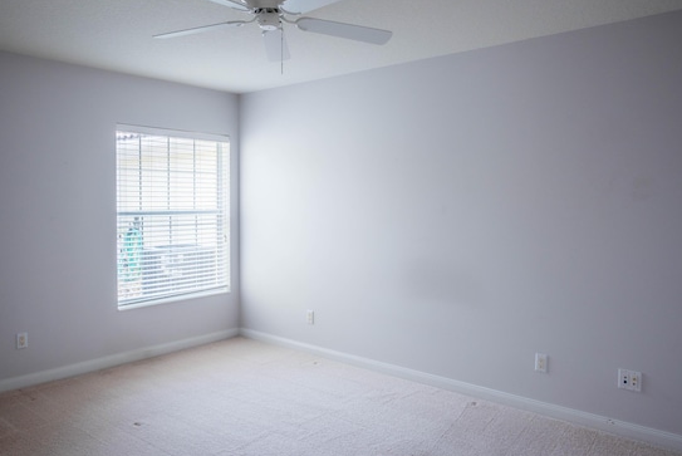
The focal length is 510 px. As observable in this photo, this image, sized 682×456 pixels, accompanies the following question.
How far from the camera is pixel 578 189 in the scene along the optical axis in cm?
327

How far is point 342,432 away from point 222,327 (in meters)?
2.42

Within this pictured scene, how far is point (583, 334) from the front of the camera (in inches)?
129

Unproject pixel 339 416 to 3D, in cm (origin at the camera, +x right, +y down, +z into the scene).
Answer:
(-1, 124, 341)

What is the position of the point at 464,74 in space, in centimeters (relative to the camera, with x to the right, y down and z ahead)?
(90, -112, 373)

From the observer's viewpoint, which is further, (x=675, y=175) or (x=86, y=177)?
(x=86, y=177)

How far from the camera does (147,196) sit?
15.1 ft

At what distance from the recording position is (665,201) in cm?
298

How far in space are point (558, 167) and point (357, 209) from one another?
5.48 ft

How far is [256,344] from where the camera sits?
5035 millimetres

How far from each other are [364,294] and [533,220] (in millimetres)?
1560

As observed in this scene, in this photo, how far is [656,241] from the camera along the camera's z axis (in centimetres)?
303

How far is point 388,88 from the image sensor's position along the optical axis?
4.14 meters

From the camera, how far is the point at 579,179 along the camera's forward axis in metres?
3.27

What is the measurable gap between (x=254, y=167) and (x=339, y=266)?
145 cm

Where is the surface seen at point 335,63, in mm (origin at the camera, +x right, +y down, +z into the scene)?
(-40, -1308, 4027)

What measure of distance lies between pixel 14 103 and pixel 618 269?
14.2 ft

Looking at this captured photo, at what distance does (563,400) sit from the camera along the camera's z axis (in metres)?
3.37

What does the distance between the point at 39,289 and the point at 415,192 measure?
3010mm

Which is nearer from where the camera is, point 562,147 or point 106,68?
point 562,147

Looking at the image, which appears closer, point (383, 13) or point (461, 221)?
point (383, 13)
